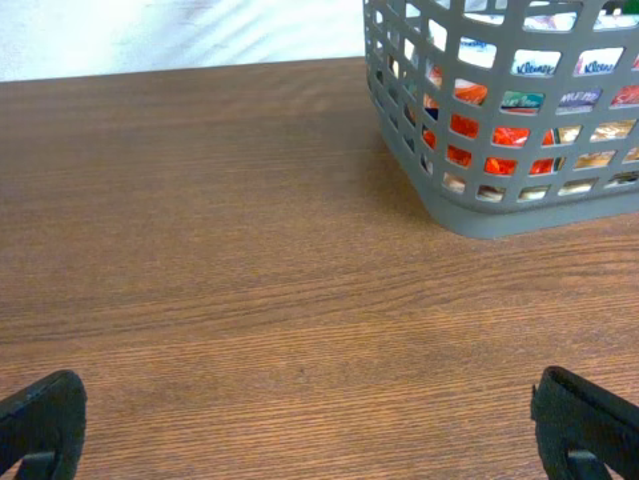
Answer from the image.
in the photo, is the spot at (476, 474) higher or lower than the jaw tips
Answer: lower
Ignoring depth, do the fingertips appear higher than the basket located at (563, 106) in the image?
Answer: no
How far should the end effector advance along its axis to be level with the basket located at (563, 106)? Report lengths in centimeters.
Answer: 18.9
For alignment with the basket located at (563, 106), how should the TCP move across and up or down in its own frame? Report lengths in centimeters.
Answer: 14.1 right, 3.2 up
